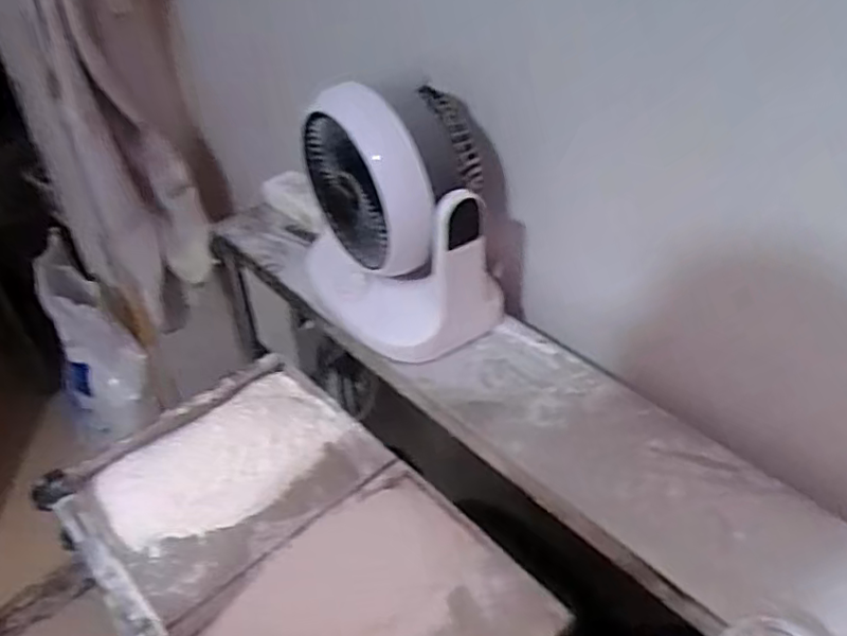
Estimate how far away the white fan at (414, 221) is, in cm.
75.8
